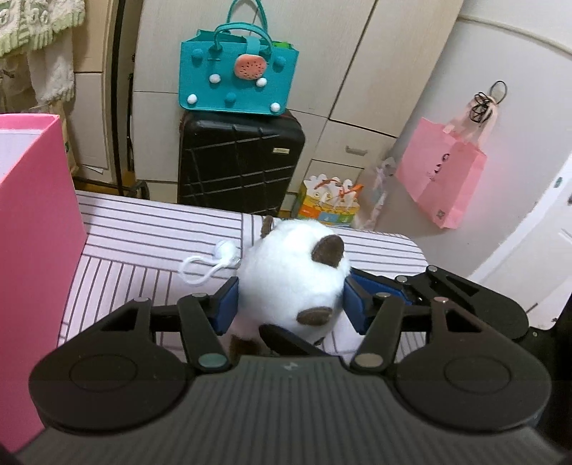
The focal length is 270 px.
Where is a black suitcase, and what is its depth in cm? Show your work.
Location: (237, 162)
Edges: (179, 159), (296, 163)
Size in pixels = sqrt((296 - 179)**2 + (163 - 159)**2) = 117 px
Actual size ~ 33.8 cm
Distance from the camera = focal length * actual size / size in pixels = 270 * 33.8 / 117 = 78.0 cm
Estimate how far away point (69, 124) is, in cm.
77.3
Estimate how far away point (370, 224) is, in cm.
113.1
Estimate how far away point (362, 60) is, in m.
0.769
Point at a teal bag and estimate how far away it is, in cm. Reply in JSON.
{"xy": [227, 71], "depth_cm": 57.8}
